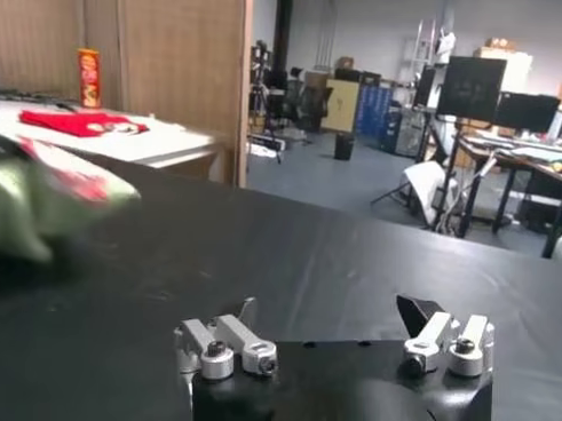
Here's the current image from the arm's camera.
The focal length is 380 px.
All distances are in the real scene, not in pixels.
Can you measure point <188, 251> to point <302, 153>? Around 4972 mm.
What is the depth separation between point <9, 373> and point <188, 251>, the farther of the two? That's about 196 mm.
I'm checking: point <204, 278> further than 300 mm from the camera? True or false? True
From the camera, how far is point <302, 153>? Estimated at 5350 mm.
